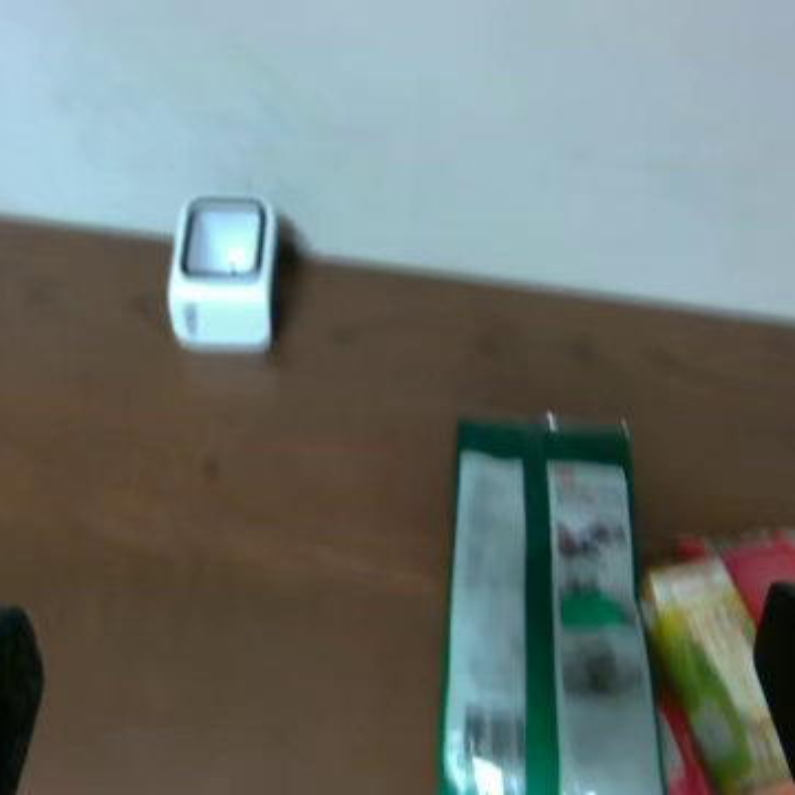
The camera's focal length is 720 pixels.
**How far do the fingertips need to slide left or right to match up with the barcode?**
Looks like 7 centimeters right.

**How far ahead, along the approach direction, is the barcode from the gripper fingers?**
24 centimeters forward.

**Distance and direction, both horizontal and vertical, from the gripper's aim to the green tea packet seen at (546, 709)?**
10 centimeters right and 29 centimeters down in the gripper's frame.

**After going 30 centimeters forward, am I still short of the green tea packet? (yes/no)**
No

